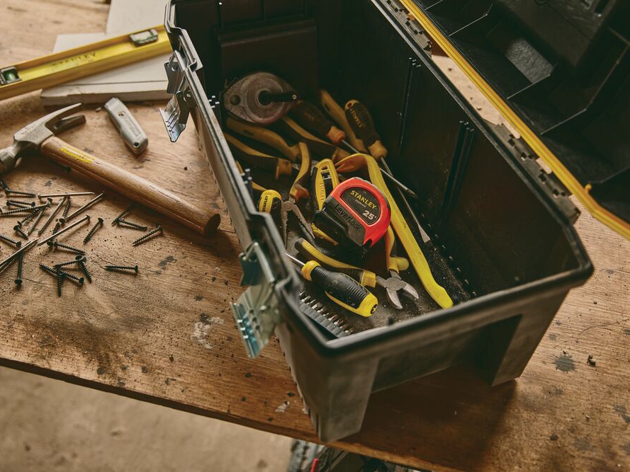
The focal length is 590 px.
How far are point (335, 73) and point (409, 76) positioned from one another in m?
0.35

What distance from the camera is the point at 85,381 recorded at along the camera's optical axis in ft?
2.97

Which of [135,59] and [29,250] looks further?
[135,59]

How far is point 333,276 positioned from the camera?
983 millimetres

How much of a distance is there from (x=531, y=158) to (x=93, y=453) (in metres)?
1.49

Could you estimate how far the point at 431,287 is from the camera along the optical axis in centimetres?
102

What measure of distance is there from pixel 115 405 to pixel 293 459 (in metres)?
0.61

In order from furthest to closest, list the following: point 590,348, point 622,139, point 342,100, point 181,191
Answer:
point 342,100, point 181,191, point 590,348, point 622,139

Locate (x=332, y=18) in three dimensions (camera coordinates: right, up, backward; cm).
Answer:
(4, 47, -129)

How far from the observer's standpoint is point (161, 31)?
4.72 ft

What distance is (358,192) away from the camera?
107 centimetres

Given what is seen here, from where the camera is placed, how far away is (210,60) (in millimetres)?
1280

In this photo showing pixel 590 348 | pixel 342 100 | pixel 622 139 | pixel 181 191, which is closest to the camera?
pixel 622 139

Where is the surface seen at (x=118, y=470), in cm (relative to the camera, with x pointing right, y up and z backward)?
(-56, -67, -168)

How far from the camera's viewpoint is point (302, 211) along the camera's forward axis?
46.0 inches

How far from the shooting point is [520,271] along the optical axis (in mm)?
911

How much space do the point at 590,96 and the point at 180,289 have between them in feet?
2.36

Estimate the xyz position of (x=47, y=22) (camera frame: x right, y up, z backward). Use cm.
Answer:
(-69, 55, -153)

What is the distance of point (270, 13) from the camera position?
126 centimetres

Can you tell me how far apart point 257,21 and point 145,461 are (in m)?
1.25

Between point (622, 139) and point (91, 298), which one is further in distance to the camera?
point (91, 298)

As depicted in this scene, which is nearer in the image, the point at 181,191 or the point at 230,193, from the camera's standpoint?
the point at 230,193

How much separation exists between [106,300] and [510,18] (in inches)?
32.1
